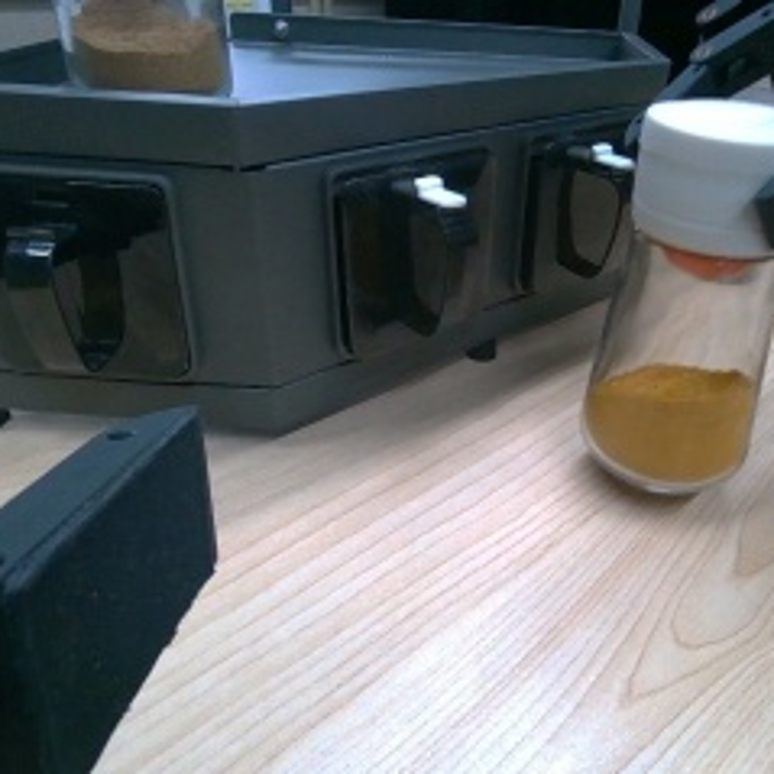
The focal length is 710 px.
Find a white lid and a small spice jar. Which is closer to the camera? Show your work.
White lid: at (720, 144), depth ≈ 24.0 cm
Small spice jar: at (671, 396), depth ≈ 28.5 cm
Depths: 24.0 < 28.5
Closer: white lid
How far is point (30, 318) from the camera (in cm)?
28.9
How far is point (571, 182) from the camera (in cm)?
39.7
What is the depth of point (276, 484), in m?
0.325
